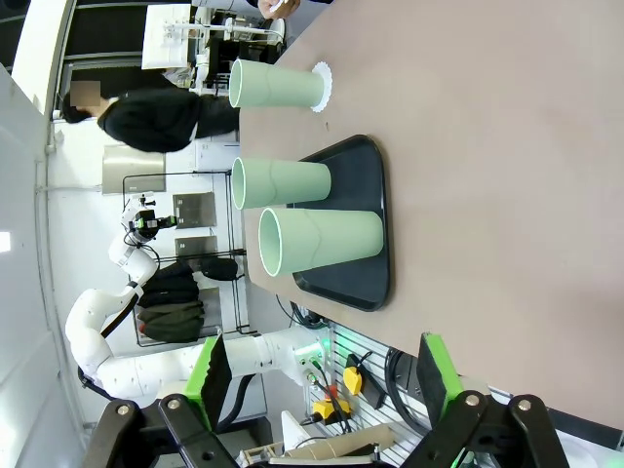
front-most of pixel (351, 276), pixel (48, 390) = pixel (351, 276)
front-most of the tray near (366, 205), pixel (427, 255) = pixel (427, 255)
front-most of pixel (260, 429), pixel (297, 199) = pixel (297, 199)
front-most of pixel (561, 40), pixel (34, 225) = pixel (561, 40)
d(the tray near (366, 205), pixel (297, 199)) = 0.129 m
